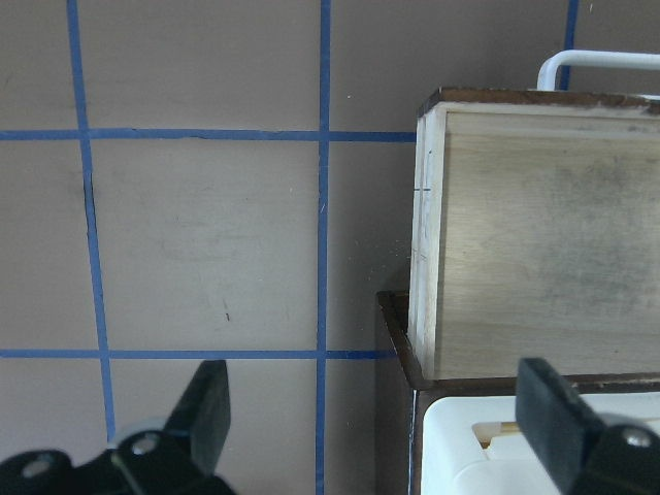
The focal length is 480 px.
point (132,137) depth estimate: 0.480 m
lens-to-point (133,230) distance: 0.499 m
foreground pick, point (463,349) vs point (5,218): point (463,349)
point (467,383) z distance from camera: 0.326 m
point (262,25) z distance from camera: 0.462 m
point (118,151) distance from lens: 0.483 m
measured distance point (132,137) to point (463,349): 0.373 m
